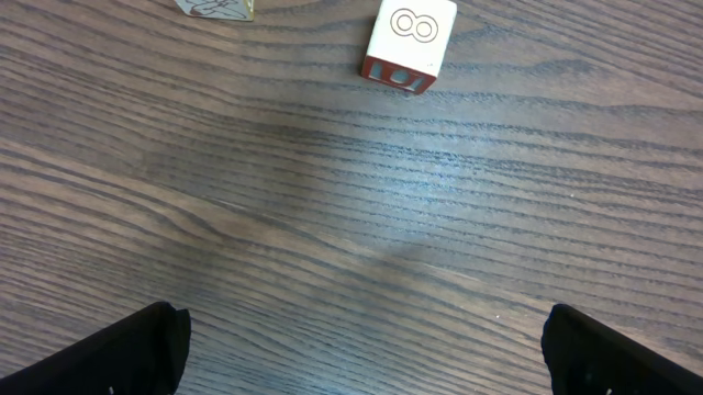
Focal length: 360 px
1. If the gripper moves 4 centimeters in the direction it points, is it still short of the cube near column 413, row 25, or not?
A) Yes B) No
A) Yes
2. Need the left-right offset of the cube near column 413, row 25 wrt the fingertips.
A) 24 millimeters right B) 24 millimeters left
A) 24 millimeters right
